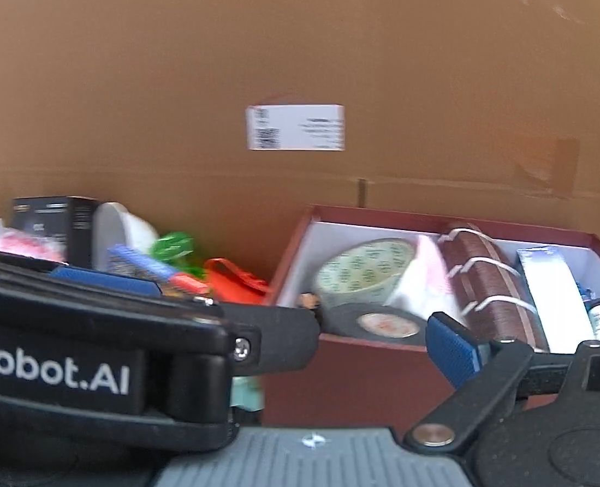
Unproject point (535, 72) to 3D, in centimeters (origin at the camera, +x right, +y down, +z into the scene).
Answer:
(20.0, -14.4, 28.1)

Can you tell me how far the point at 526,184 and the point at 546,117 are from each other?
0.065 m

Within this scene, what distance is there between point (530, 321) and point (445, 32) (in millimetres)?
230

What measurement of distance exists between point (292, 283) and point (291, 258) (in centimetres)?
2.1

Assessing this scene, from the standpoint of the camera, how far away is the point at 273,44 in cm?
30.5

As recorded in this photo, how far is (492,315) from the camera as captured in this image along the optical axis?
0.775 ft

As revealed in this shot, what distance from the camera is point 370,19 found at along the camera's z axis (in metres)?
0.284

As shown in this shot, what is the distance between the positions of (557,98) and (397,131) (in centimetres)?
15.2

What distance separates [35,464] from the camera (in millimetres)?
44

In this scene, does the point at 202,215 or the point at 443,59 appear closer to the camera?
the point at 443,59

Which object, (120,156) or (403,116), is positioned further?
(120,156)

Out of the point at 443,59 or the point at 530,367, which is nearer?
the point at 530,367

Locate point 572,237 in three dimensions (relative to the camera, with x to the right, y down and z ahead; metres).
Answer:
(0.263, -0.003, 0.328)

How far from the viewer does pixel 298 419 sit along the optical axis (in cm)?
23.8

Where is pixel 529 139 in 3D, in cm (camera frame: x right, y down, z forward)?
(20.3, -9.1, 30.9)

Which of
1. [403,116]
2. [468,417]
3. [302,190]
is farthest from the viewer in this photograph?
[302,190]

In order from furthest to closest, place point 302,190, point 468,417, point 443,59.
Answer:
point 302,190 → point 443,59 → point 468,417

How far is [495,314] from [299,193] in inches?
7.95

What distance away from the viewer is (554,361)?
8.1cm

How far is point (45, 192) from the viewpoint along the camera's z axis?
1.357 ft

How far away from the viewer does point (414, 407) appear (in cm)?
21.3

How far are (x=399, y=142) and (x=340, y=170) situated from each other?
5.7 centimetres

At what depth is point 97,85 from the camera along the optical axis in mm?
345
